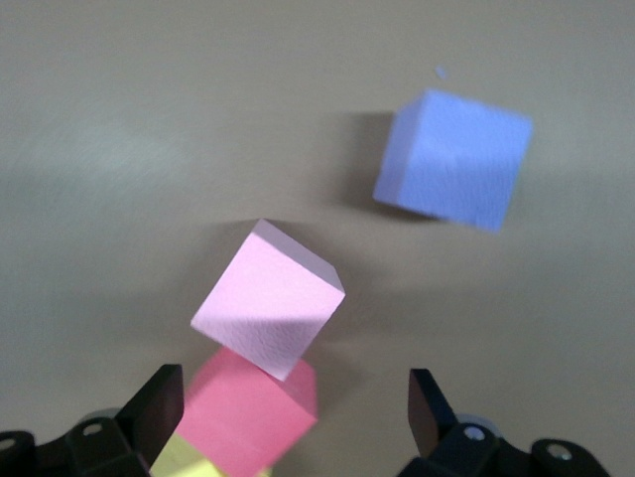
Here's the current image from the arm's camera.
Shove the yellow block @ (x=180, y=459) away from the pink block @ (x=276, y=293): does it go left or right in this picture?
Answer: Left
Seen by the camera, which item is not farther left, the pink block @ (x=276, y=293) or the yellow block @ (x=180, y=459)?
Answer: The pink block
